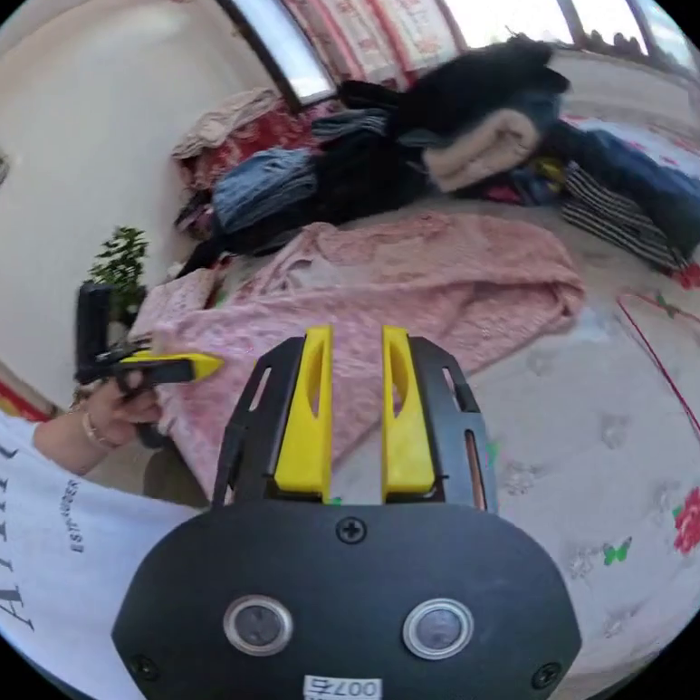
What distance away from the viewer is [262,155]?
616 mm

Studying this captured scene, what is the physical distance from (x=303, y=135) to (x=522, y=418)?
5.273 ft

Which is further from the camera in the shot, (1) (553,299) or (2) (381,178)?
(2) (381,178)

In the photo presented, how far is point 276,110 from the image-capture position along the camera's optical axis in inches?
37.98

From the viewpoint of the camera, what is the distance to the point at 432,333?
0.30 m

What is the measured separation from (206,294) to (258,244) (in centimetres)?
23.0

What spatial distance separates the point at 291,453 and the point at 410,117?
545 millimetres

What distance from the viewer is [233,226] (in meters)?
0.59

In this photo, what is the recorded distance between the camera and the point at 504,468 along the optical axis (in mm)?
195

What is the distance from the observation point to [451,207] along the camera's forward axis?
48.4 cm

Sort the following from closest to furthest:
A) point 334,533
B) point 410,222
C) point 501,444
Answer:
1. point 334,533
2. point 501,444
3. point 410,222

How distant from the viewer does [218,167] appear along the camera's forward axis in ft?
2.98

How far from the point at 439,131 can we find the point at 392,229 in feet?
0.72

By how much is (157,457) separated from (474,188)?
1707 millimetres

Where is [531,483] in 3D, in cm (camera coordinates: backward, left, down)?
(-17.9, -16.3, 12.2)

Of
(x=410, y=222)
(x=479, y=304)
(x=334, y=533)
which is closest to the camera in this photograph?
(x=334, y=533)

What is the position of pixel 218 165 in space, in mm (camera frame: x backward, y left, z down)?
(-901, 614, -855)

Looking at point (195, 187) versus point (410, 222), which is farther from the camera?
point (195, 187)

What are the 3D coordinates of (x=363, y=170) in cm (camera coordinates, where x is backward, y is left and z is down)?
(-51.3, -3.5, -42.3)

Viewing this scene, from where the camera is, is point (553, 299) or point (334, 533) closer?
point (334, 533)

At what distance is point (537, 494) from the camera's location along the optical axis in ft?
0.56

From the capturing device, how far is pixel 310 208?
2.082 feet

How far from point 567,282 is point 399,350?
0.29m
